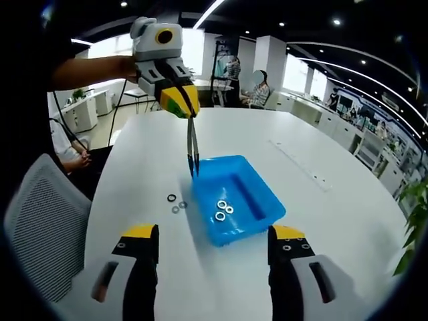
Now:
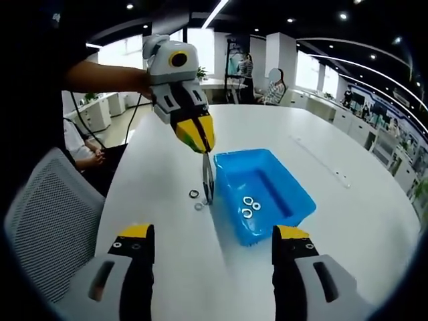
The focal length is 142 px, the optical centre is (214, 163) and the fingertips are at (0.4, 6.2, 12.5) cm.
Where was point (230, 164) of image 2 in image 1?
[207, 170]
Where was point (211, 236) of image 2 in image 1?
[187, 237]
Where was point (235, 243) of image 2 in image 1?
[208, 244]
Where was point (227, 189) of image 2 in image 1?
[202, 193]
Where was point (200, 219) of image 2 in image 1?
[177, 221]
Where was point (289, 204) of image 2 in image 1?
[262, 208]
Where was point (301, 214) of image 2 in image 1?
[273, 217]
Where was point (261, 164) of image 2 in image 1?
[237, 170]
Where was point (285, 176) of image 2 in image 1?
[258, 182]
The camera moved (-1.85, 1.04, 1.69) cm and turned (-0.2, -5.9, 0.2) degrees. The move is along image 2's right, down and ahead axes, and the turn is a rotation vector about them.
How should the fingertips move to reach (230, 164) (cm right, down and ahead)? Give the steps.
In image 1: (207, 170)
Lens distortion: small
Without the rotation = (207, 170) rotated by (0.2, 5.9, -0.2) degrees = (222, 170)
Shift in x = 222 - 230 = -8 px, too small to triangulate
Depth by eye: about 28.3 cm
Right of the camera = (x - centre x) * depth / focal length = (230 - 214) * 28.3 / 142 = 3.2 cm
Down from the camera = (y - centre y) * depth / focal length = (164 - 163) * 28.3 / 142 = 0.2 cm
Offset = (right, down, depth) - fingertips = (3.2, 0.2, 28.3) - (0.4, 6.2, 12.5) = (2.8, -6.0, 15.8) cm
Between the fingers? no
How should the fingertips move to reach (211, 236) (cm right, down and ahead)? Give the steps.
In image 1: (187, 237)
Lens distortion: too large to triangulate
Depth by eye: about 18.9 cm
Right of the camera: about -0.4 cm
Down from the camera: about 10.7 cm
Offset = (right, down, depth) - fingertips = (-0.4, 10.7, 18.9) - (0.4, 6.2, 12.5) = (-0.8, 4.5, 6.4) cm
Between the fingers? no
